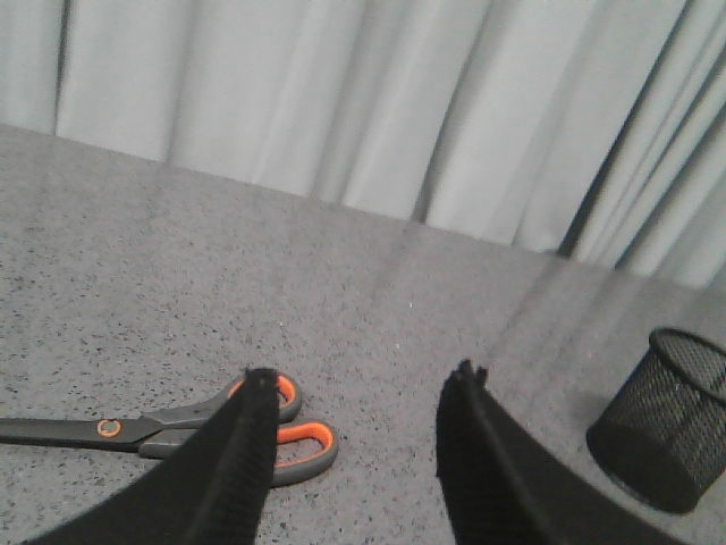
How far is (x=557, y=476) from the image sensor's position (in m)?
0.077

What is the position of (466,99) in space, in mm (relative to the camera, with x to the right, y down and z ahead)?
(119, -173, 646)

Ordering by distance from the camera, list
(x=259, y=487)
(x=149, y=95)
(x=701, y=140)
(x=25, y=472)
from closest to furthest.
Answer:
(x=259, y=487) < (x=25, y=472) < (x=149, y=95) < (x=701, y=140)

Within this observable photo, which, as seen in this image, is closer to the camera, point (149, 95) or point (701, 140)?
point (149, 95)

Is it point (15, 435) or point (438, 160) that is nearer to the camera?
point (15, 435)

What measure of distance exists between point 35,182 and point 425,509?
384mm

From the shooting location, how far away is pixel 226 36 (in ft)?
1.784

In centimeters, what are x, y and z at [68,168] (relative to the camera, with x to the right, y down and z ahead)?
(-25.6, -7.1, 49.0)

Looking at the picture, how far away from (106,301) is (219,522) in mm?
335

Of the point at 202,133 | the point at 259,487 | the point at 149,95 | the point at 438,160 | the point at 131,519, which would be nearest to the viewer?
the point at 131,519

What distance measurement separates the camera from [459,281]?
1.917 feet

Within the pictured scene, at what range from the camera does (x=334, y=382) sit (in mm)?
378

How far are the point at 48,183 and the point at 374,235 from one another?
308 millimetres

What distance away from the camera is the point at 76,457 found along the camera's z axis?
268 millimetres

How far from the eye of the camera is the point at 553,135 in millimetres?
667

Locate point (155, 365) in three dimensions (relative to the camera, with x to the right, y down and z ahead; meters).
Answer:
(-0.124, 0.068, 0.335)

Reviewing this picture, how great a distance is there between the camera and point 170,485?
71 millimetres

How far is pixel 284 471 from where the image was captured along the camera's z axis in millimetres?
289

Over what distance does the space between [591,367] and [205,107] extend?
45.6 centimetres

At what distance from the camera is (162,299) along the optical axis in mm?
387

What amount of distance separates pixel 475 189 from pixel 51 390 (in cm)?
50.9

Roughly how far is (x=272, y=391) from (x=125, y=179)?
464 millimetres

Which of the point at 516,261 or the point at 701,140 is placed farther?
the point at 701,140
